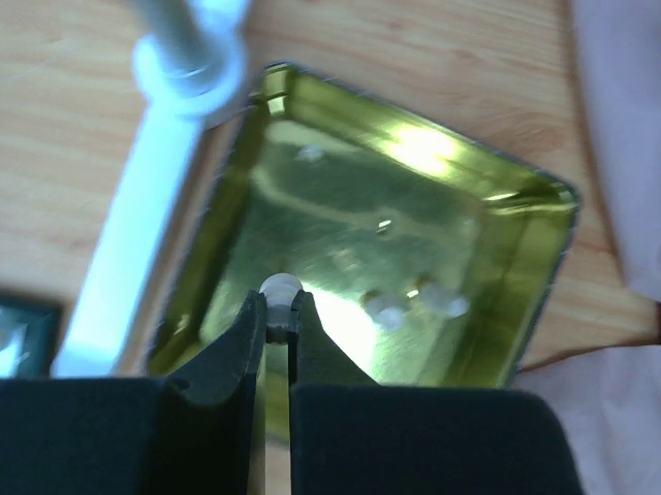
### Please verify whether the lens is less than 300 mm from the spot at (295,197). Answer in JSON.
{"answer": true}

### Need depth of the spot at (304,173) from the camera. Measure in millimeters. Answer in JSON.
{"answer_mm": 257}

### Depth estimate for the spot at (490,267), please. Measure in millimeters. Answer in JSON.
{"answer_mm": 270}

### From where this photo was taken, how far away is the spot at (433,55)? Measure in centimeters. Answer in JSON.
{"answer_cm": 26.6}

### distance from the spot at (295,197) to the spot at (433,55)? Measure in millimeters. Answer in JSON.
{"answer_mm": 118}

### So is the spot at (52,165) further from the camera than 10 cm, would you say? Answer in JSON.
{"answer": true}

